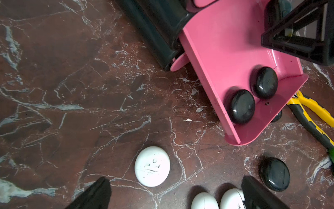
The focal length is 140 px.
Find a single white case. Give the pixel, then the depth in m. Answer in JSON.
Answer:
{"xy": [151, 166], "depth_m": 0.191}

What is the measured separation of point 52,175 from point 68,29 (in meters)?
0.205

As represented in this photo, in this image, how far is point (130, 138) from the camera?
21.6 cm

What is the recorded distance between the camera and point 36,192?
187 mm

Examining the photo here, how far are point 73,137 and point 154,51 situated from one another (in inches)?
6.40

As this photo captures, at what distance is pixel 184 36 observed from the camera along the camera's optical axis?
150 millimetres

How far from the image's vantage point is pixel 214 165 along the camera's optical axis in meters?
0.225

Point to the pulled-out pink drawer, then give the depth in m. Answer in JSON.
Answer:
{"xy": [225, 44], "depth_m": 0.201}

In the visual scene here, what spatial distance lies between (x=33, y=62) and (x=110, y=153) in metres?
0.170

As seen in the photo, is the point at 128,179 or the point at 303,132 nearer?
the point at 128,179

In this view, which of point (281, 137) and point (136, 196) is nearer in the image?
point (136, 196)

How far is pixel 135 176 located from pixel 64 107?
0.138 metres

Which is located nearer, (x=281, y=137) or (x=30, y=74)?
(x=30, y=74)

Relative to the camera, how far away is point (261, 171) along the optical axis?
9.23 inches

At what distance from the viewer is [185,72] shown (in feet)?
0.824

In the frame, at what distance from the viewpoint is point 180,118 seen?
0.233 metres

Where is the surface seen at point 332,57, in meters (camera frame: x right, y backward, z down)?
(0.155, -0.120, -0.041)

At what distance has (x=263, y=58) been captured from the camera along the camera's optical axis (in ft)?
0.742

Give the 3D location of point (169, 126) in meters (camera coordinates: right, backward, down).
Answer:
(0.005, -0.227, 0.034)
